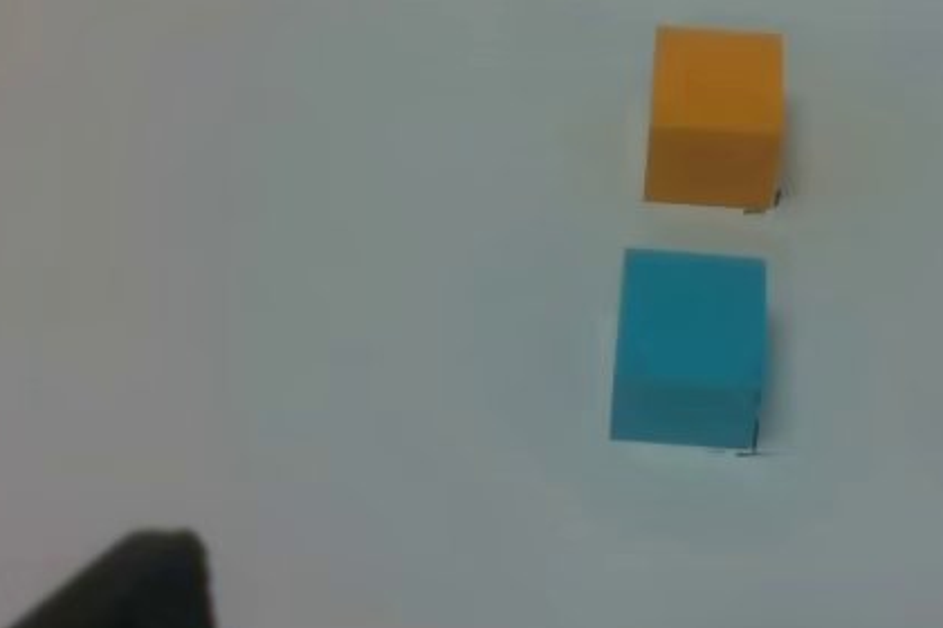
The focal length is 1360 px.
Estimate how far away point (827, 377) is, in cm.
40.9
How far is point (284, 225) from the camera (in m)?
0.431
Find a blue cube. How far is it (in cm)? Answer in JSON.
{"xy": [690, 377], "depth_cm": 36.3}
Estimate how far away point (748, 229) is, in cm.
43.8
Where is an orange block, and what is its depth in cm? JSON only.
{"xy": [715, 135], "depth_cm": 41.0}
